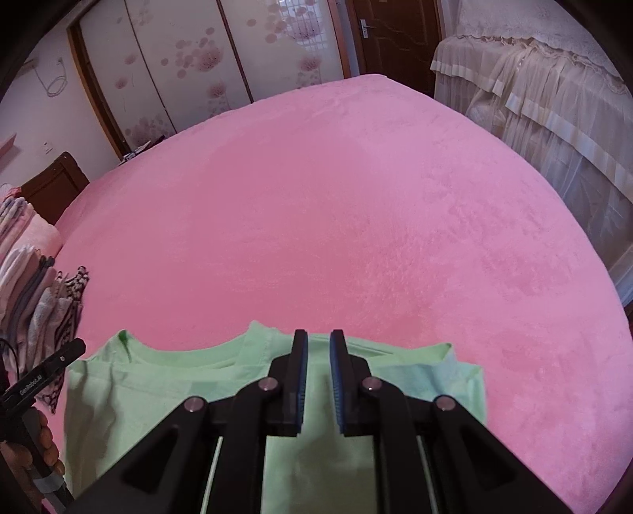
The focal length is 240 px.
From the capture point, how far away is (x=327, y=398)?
14.4 centimetres

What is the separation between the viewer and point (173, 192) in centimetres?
42.8

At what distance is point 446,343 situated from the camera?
0.139 meters

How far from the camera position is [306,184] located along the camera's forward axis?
30.7 cm

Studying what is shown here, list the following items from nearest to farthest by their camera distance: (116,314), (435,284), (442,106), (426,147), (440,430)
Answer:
(440,430), (435,284), (116,314), (426,147), (442,106)

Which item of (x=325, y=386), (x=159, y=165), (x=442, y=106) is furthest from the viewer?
(x=159, y=165)

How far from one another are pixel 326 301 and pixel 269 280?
60 mm

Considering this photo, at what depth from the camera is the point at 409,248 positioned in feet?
0.678

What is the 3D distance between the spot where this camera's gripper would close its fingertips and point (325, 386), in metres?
0.043

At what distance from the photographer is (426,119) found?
37.6 centimetres

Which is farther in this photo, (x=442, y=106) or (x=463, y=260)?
(x=442, y=106)

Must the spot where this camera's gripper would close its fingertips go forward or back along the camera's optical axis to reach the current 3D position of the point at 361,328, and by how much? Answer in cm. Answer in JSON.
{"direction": "forward", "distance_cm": 4.5}

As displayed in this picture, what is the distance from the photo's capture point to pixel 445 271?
0.185 meters

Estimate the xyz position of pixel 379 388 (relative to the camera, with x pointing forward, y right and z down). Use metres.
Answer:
(0.073, 0.020, 0.038)

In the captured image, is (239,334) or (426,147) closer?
(239,334)

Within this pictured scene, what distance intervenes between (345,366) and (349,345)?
74mm

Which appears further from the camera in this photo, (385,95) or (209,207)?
(385,95)

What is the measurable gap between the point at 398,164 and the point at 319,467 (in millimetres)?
337

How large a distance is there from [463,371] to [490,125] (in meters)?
1.099

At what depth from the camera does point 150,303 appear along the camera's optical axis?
24.1 cm

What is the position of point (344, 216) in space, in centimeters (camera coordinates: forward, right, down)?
(25.0, 2.8, -6.0)

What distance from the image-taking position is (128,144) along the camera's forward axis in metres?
1.477

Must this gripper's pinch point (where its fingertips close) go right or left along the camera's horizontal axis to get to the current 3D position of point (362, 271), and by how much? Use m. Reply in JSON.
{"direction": "right", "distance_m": 0.036}

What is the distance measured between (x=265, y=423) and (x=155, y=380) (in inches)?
7.24

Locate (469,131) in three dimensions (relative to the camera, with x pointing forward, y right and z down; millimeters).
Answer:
(324, 278, -261)

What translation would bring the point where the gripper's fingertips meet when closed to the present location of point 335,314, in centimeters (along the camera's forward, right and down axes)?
(5.7, 1.2, -0.5)

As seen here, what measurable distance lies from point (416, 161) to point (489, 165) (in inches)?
4.46
